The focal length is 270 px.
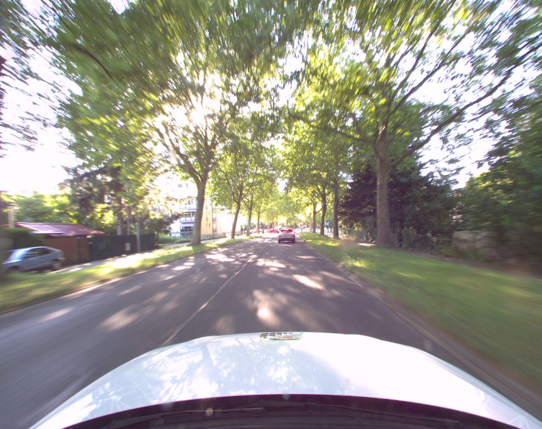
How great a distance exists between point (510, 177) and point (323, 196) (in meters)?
31.9

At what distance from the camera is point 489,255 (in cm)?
1427

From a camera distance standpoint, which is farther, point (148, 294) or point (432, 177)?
point (432, 177)

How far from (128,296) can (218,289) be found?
202 cm

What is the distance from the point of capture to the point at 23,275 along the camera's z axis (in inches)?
314

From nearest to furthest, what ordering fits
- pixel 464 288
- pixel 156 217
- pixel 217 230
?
pixel 464 288
pixel 156 217
pixel 217 230

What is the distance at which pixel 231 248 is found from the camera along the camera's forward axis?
20.7 m

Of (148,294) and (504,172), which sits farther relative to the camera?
(504,172)

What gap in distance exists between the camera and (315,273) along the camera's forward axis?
893 centimetres

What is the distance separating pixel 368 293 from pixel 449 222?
18.6 metres

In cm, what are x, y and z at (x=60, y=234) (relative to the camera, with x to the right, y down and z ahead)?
(-1487, 143, 1959)

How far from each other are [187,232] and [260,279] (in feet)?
153

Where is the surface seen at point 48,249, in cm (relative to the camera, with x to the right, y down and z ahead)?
(-1205, 191, 1496)

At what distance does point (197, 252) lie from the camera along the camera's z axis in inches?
675

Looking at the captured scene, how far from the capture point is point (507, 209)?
14090mm

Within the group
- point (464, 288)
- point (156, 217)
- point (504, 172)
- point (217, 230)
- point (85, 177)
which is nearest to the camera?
point (464, 288)

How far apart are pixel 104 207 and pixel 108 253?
8458 millimetres

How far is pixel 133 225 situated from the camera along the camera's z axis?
3185 cm

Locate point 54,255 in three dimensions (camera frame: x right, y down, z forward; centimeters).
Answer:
(-1178, 221, 1499)

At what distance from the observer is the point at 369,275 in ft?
24.2

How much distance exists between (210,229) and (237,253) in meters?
51.8

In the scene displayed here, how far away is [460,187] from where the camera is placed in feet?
68.1

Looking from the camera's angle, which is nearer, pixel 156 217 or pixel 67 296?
pixel 67 296
